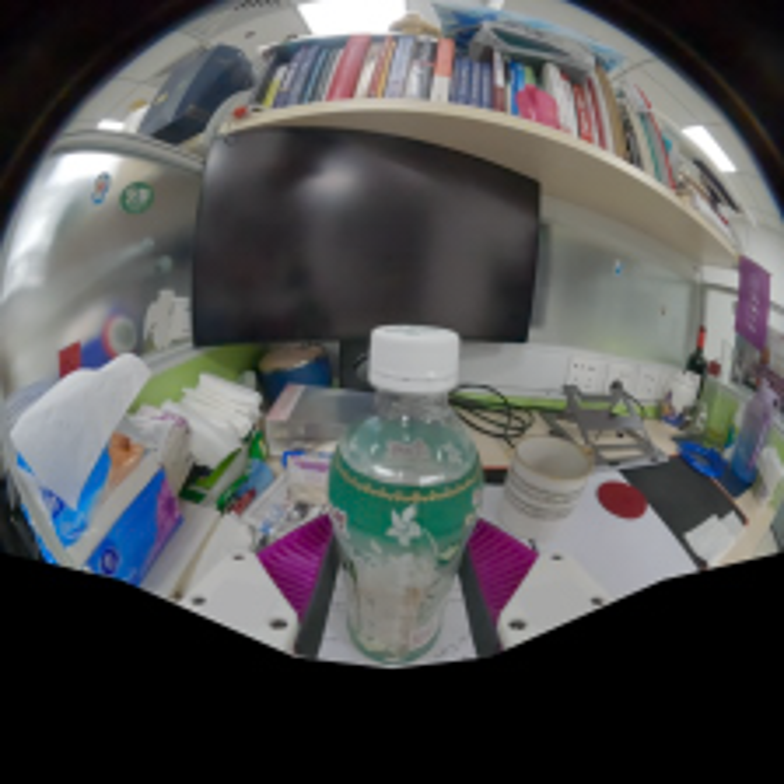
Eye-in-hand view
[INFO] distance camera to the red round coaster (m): 0.31
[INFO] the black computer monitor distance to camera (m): 0.35
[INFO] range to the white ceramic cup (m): 0.24
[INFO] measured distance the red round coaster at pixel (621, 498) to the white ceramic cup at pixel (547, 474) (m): 0.20
